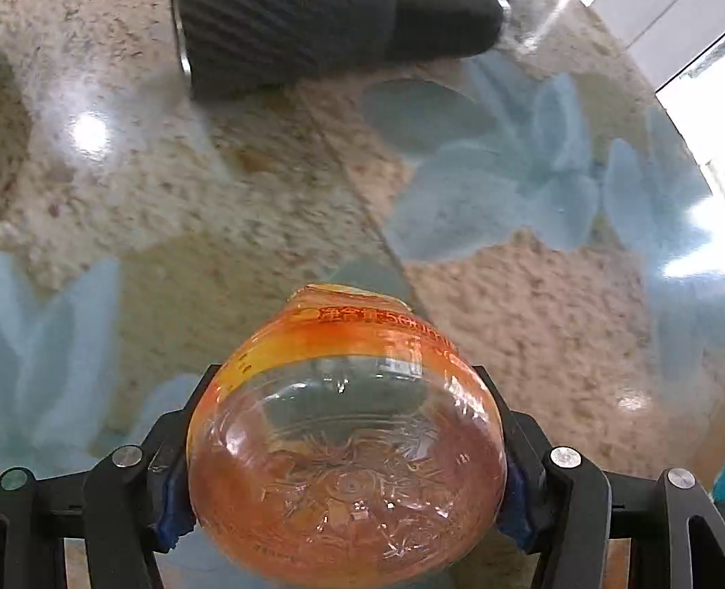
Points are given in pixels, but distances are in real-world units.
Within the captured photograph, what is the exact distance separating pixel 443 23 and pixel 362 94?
2.37 inches

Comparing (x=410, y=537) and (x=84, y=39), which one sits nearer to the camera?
(x=410, y=537)

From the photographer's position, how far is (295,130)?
0.199 meters

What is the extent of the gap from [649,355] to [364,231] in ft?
0.659

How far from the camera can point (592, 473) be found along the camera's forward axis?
0.068 metres

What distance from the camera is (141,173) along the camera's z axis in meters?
0.177

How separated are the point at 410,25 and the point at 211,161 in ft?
0.383

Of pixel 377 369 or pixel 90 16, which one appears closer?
pixel 377 369

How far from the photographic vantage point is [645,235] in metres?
0.245

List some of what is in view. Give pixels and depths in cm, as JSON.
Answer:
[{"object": "orange plastic bottle", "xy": [344, 469], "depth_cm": 6.4}, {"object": "dark ribbed metal cup", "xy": [320, 12], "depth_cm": 14.5}]

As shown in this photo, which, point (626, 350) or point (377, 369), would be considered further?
point (626, 350)

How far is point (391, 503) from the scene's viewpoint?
66mm

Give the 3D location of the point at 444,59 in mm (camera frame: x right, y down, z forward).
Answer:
(53, -147, 232)

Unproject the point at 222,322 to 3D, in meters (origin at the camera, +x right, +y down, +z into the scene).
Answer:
(-0.060, 0.013, 0.174)

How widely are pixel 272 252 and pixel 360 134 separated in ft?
0.257

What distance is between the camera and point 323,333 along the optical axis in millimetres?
69

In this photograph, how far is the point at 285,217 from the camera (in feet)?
0.622

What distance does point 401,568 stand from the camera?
0.069 metres
